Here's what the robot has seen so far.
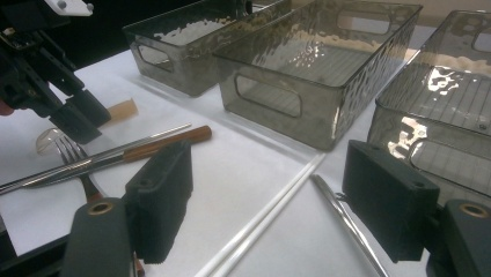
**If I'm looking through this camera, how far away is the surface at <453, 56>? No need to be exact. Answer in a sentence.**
That's 346 mm.

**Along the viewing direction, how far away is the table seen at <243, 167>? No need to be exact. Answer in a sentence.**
That's 252 mm.

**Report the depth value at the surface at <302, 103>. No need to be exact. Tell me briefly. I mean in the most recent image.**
234 mm.

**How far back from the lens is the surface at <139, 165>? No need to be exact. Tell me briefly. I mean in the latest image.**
Roughly 268 mm from the viewpoint.

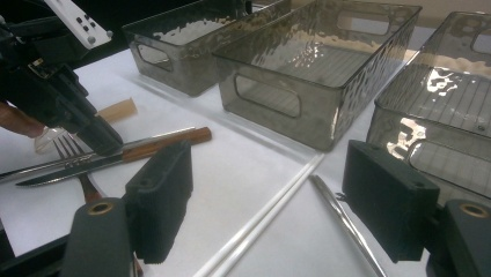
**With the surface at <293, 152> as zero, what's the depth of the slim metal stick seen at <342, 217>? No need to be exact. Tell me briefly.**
Approximately -61 mm.

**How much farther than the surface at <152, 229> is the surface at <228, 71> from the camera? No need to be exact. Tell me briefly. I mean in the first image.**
About 210 mm further away.

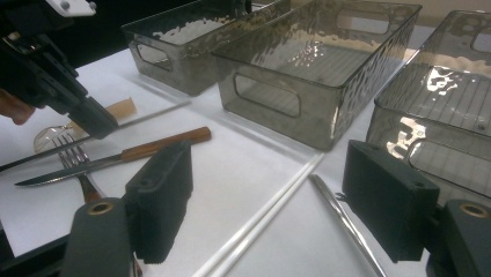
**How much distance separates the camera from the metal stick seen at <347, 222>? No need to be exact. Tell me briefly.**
About 197 mm.

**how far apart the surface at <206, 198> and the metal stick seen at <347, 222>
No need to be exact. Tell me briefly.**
Just about 120 mm.

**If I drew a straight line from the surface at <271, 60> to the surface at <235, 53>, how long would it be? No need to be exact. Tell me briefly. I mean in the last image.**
About 86 mm apart.

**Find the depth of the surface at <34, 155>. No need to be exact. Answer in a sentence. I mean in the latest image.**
It's roughly 283 mm from the lens.

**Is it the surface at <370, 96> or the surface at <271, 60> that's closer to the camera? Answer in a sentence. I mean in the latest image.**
That would be the surface at <370, 96>.

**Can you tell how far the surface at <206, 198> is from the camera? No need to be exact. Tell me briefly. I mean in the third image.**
Looks like 227 mm.

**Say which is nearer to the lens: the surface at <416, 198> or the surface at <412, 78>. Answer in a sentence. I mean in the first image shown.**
The surface at <416, 198> is the nearer one.

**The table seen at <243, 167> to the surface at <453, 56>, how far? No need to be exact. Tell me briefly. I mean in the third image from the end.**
About 337 mm apart.

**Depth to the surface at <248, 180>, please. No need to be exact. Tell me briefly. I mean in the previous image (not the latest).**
Around 240 mm.

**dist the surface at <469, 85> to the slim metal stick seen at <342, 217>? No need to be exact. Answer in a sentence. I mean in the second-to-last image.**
I get 280 mm.

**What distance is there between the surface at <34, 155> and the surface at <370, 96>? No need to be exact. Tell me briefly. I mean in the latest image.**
Close to 395 mm.

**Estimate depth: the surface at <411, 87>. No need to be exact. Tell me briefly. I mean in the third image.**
Maybe 283 mm.

